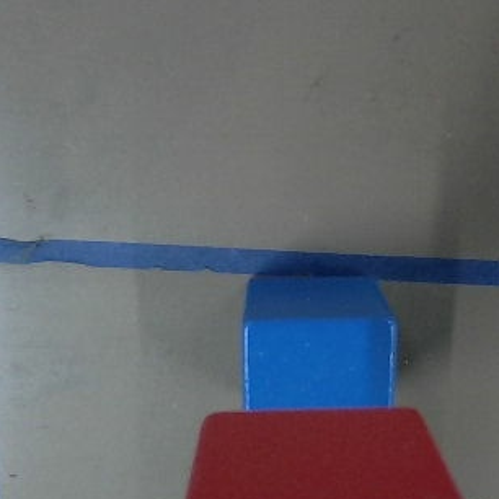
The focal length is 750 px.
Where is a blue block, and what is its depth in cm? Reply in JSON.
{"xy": [317, 331], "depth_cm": 23.8}
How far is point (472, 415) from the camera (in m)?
0.298
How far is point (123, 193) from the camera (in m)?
0.276
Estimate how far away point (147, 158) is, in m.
0.273
